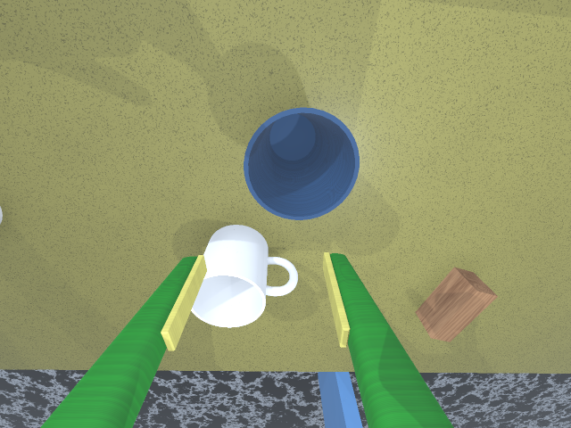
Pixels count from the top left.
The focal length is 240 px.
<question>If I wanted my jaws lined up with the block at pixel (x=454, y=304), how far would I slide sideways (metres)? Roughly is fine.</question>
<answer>0.25 m right</answer>
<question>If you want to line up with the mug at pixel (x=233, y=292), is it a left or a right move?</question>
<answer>left</answer>
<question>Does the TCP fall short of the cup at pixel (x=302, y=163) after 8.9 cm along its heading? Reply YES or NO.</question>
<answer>YES</answer>
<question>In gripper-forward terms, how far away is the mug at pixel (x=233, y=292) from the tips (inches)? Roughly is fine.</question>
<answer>5 in</answer>
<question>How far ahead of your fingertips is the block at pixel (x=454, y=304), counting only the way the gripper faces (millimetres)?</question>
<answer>146 mm</answer>
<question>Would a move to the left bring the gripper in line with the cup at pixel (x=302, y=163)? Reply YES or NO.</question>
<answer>NO</answer>
